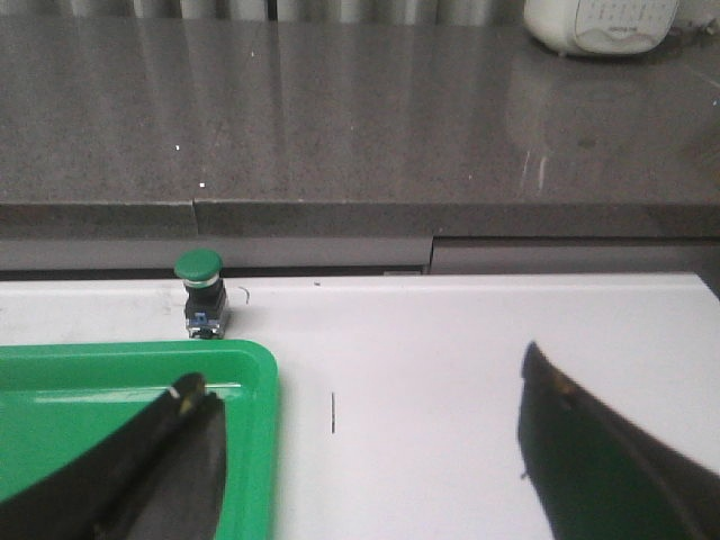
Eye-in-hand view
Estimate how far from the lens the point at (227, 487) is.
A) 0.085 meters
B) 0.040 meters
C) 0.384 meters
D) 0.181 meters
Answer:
C) 0.384 meters
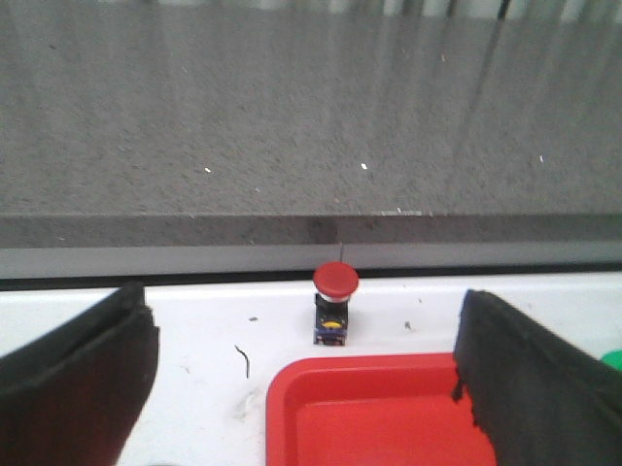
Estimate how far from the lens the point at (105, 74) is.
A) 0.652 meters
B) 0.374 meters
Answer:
A) 0.652 meters
